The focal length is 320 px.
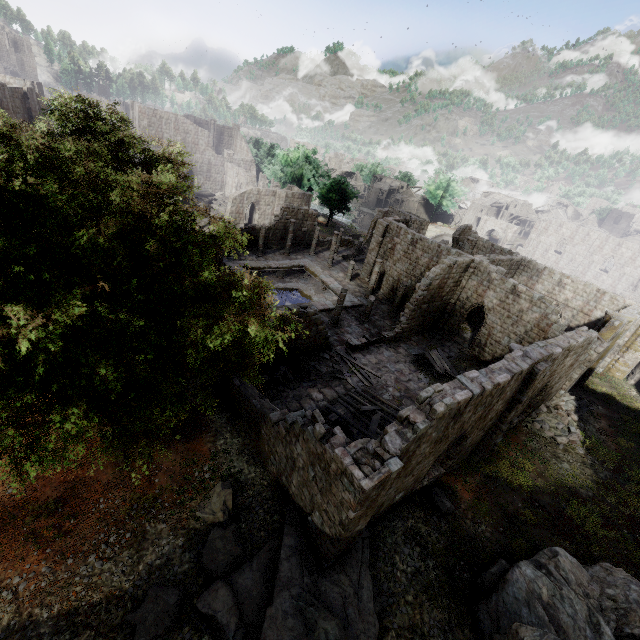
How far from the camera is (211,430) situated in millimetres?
15508

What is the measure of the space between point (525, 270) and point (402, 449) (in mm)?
29611

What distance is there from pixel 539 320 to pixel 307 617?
72.2 ft

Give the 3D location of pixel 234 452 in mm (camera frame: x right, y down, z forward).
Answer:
(-3912, 6062, 14641)

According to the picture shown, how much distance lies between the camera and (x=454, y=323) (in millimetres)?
27484

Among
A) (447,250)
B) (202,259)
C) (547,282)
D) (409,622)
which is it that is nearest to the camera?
(202,259)

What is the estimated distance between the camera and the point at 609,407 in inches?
907

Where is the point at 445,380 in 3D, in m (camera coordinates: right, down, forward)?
(8.80, 4.24, 22.44)

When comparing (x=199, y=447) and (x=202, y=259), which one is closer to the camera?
(x=202, y=259)

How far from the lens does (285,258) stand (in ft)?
117

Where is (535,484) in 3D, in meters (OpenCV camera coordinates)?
(10.62, 8.10, 15.77)

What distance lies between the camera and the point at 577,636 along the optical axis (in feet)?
30.5

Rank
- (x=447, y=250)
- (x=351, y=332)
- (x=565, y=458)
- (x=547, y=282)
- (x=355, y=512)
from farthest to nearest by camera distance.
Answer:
(x=547, y=282), (x=447, y=250), (x=351, y=332), (x=565, y=458), (x=355, y=512)

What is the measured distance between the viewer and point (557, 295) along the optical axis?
96.0 feet

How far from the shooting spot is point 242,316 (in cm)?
754

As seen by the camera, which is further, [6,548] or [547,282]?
[547,282]

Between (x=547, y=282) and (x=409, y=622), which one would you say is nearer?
(x=409, y=622)

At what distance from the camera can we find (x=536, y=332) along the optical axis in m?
22.5

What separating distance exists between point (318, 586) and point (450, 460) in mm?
7557

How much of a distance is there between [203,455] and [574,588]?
1420 cm

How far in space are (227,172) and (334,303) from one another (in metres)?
45.8

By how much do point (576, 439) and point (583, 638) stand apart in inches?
480

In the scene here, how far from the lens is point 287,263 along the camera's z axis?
33.7 m
